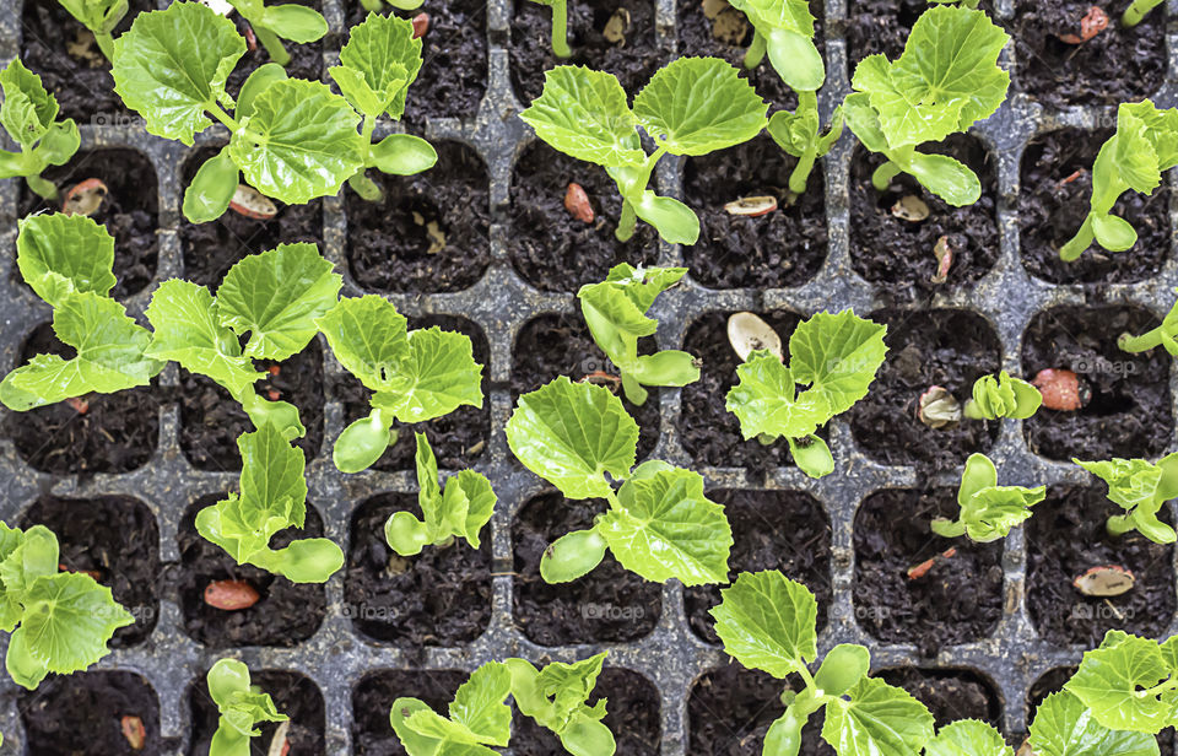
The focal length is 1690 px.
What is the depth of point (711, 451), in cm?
45.4
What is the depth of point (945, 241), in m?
0.455
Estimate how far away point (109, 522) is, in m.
0.466
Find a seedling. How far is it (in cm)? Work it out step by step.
Location: (662, 114)
Endpoints: (531, 127), (765, 124)
Size in the image = √((765 - 531)² + (127 - 124)²) = 234 px
True size ≈ 5.9 cm
Depth = focal length × true size / size in the image = 1690 × 5.9 / 234 = 42.6 cm
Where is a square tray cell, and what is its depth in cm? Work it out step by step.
Location: (931, 594)
Endpoints: (868, 496), (971, 641)
Size in the image = √((971 - 868)² + (641 - 496)²) = 178 px
True size ≈ 4.8 cm
Depth = focal length × true size / size in the image = 1690 × 4.8 / 178 = 45.6 cm
